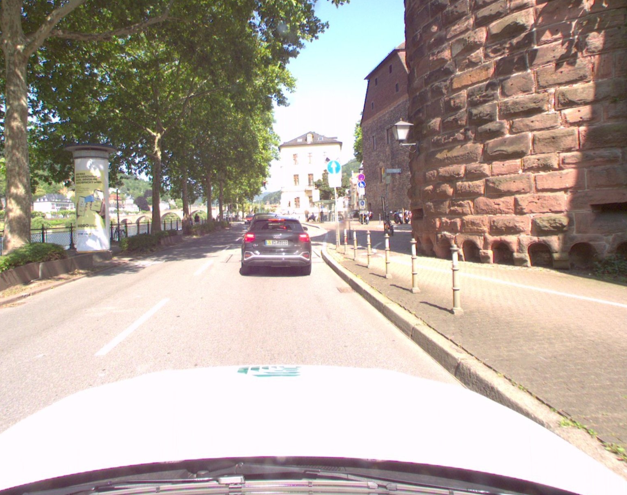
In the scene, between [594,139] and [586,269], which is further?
[586,269]

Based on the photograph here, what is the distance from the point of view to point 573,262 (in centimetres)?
920

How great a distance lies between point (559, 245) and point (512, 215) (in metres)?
1.03

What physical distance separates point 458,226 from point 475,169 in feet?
4.68

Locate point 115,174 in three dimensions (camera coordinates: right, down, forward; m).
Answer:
(-13.67, -4.90, 25.41)

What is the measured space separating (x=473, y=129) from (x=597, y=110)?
2.22 m

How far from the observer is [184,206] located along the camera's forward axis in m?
31.0

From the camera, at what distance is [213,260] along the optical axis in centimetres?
1280

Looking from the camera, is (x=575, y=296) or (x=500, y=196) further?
(x=500, y=196)

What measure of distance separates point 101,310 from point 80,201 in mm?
9121

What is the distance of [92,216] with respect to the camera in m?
13.6

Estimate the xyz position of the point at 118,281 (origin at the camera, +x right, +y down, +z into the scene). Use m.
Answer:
(-4.96, 0.85, 9.57)

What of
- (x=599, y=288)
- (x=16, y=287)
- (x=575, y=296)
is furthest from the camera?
(x=16, y=287)

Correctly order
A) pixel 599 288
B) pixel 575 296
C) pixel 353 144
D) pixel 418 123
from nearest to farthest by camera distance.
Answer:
pixel 575 296 → pixel 599 288 → pixel 418 123 → pixel 353 144

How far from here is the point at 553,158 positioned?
28.6 ft

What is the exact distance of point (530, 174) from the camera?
8982 millimetres

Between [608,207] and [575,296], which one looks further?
[608,207]

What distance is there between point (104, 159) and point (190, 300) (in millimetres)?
9781

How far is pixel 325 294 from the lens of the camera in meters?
7.81

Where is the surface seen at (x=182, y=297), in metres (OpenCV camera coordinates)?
(-2.52, 0.93, 7.32)

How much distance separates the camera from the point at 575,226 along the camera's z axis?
869 cm

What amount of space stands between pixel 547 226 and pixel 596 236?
2.66 feet

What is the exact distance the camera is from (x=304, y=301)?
718 cm
